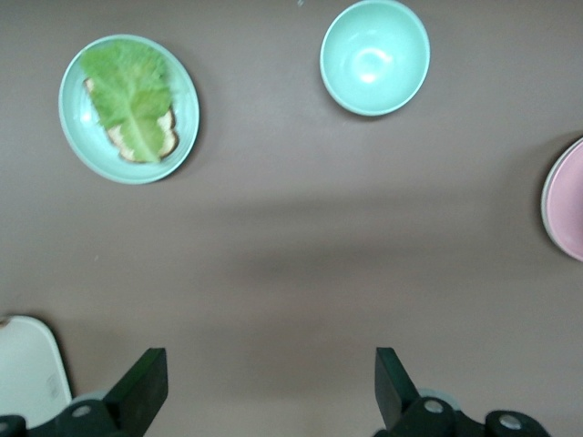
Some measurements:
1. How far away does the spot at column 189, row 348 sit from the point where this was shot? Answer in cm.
59.6 cm.
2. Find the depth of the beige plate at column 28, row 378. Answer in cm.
53.9 cm.
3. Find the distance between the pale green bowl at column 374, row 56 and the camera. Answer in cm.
46.9 cm.
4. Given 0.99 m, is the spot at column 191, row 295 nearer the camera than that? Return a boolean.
True
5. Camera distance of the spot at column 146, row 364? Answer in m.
0.133 m.
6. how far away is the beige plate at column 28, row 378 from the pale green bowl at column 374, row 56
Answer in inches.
27.4 in.
